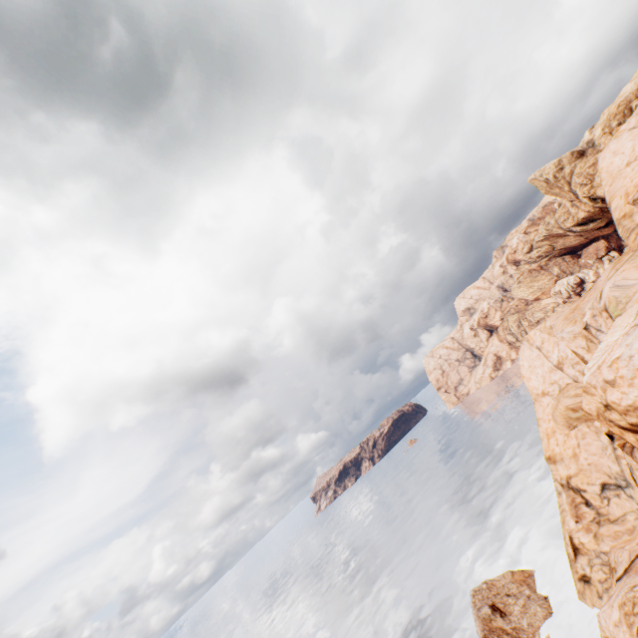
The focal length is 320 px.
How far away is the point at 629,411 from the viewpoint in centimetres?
1277

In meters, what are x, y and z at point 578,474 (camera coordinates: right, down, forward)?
(27.09, 16.17, 33.28)

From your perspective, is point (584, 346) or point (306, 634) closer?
point (584, 346)

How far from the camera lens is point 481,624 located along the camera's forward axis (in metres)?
33.0

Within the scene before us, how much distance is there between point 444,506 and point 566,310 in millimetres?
57204

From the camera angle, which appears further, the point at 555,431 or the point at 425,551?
the point at 425,551

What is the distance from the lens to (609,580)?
27.4 meters

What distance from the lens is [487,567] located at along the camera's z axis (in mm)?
42906

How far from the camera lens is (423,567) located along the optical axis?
182 ft

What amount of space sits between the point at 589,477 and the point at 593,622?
11.8 meters

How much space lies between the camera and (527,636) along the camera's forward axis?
3027 cm

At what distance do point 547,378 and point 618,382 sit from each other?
84.3ft

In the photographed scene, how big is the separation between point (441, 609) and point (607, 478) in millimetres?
29315

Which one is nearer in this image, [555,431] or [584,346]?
[584,346]

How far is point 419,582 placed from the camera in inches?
2067

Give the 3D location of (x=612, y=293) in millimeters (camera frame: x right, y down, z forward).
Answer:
(20218, -1751, 21969)

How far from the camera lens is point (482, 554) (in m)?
46.0

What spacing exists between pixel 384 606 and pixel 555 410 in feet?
154

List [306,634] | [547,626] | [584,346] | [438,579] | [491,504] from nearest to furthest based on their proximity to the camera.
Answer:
[584,346]
[547,626]
[438,579]
[491,504]
[306,634]

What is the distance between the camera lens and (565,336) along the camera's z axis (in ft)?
93.6

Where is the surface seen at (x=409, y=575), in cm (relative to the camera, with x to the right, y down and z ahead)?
(1605, 4567, 5675)

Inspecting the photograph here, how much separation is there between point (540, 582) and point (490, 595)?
565 cm

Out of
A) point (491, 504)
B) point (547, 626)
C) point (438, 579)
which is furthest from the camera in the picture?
point (491, 504)
